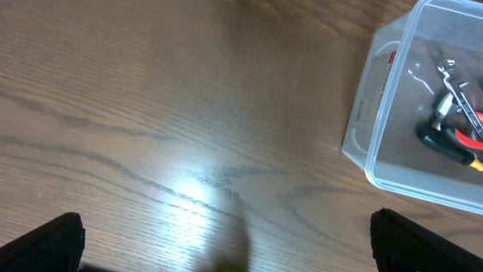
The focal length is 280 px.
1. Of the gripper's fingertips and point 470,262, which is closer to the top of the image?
The gripper's fingertips are closer to the top edge than point 470,262.
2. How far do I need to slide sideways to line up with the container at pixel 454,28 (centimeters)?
Lining my fingers up with the container at pixel 454,28 takes a sideways move of 23.3 centimeters right.
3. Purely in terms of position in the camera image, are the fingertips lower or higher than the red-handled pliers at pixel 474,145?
The fingertips are lower in the camera image.
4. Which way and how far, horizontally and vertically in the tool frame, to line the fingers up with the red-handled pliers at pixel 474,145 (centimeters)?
The in-plane displacement from the gripper axis to the red-handled pliers at pixel 474,145 amounts to 30.1 centimeters right and 10.6 centimeters down.
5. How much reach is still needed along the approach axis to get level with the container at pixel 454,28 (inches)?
The forward offset of the container at pixel 454,28 from the gripper's fingertips along the gripper's pointing direction is 9.5 inches.
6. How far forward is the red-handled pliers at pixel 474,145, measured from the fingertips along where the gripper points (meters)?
Along where the gripper points, the separation between its tips and the red-handled pliers at pixel 474,145 is 0.233 meters.
